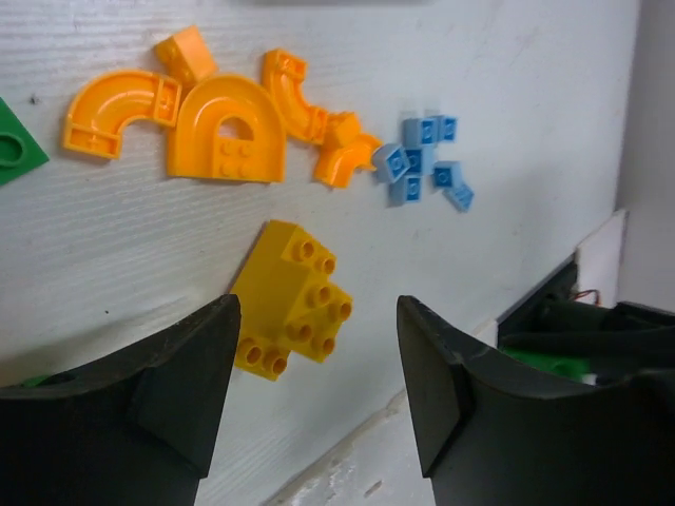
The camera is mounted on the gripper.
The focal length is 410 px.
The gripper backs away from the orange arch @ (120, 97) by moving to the right.
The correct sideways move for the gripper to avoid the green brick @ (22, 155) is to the right.
